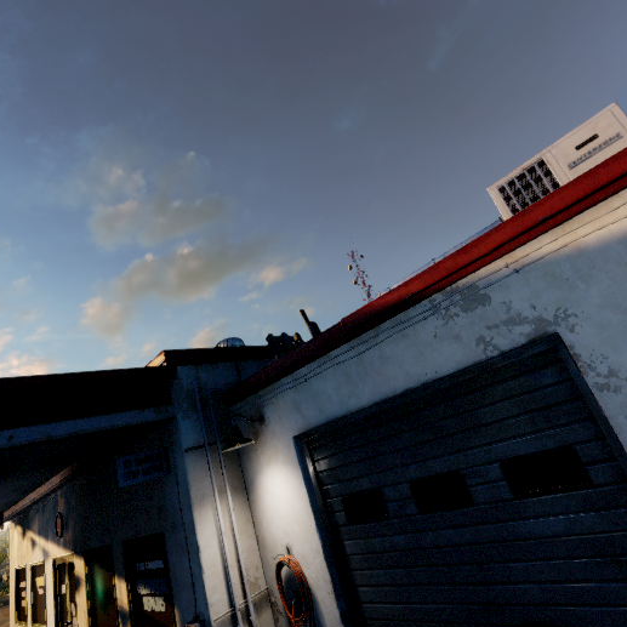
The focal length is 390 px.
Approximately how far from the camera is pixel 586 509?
3260mm

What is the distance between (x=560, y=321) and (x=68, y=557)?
11.7 meters

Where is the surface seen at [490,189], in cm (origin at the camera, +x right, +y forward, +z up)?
(213, 454, 149)

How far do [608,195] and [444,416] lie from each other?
250 centimetres

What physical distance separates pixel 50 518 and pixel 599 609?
1225 cm

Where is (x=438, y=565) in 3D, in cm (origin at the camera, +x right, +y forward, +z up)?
(130, 416, -260)

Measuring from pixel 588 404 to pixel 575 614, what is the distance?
174 cm

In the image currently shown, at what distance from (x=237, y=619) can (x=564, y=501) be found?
4369 mm

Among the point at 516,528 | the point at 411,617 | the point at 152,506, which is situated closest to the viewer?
the point at 516,528

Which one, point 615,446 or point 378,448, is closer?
point 615,446

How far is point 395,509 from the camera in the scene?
4.53 meters

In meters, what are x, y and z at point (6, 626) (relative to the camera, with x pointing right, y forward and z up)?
(-14.23, 19.14, -14.47)

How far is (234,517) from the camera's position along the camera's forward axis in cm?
581

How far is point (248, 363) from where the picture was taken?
7312 millimetres

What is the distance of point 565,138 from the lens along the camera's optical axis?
400cm

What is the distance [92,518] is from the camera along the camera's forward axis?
8398mm

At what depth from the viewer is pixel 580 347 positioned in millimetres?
3140

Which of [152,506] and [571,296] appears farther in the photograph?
[152,506]

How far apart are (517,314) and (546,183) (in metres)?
1.73

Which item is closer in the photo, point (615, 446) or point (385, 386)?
point (615, 446)

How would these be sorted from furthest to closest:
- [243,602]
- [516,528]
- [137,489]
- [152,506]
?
[137,489], [152,506], [243,602], [516,528]

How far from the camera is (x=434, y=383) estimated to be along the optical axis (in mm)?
4150

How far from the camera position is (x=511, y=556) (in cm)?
367
